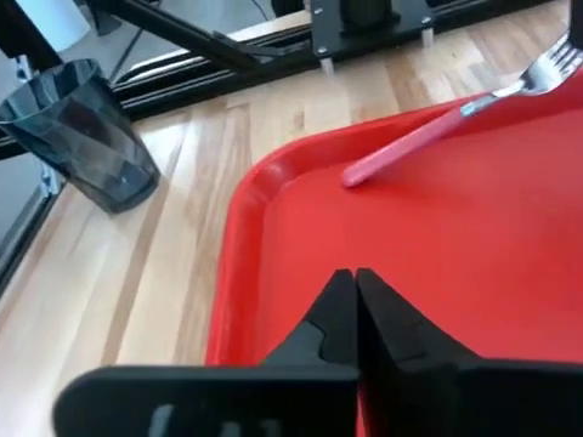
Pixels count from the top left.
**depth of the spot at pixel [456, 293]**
21.6cm

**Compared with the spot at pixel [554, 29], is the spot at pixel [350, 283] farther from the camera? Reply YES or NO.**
NO

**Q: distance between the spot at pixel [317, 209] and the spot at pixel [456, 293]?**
11.7cm

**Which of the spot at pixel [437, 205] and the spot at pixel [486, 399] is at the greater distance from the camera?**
the spot at pixel [437, 205]

